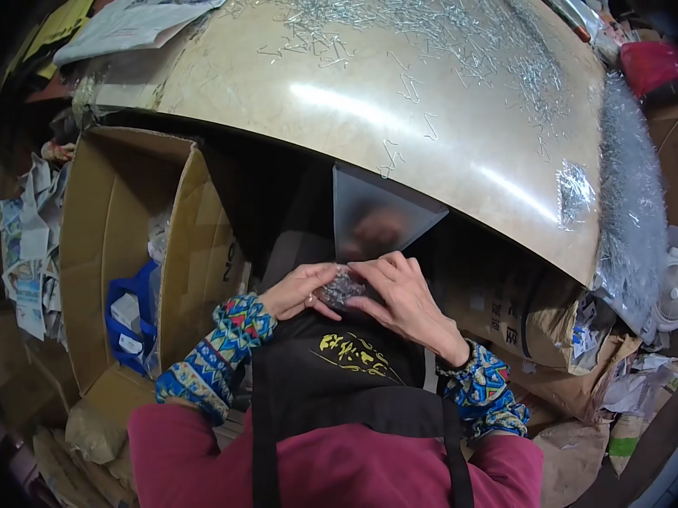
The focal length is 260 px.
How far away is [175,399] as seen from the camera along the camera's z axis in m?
0.256

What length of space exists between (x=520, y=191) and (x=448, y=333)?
0.717ft

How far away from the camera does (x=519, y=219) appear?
0.295m

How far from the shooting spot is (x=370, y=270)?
0.318 meters

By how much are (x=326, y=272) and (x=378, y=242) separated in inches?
3.63

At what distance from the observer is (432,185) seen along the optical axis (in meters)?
0.283

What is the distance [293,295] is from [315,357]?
0.318 ft

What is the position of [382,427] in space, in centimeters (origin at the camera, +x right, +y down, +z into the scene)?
(4.4, 18.1, 22.5)

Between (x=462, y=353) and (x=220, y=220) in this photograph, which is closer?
(x=462, y=353)

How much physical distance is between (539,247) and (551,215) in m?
0.057

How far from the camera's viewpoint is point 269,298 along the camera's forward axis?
14.33 inches

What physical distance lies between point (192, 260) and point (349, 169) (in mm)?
301

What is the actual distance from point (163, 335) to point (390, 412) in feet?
1.133

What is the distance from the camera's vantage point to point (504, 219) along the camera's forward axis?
294mm

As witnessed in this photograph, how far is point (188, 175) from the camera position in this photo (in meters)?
0.304

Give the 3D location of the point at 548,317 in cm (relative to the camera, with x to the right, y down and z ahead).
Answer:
(50.4, 15.2, 46.5)

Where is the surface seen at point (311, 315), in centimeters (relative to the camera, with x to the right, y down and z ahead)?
(-5.0, 10.9, 45.4)

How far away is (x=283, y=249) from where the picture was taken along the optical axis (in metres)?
0.492

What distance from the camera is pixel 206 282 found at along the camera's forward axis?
475 millimetres
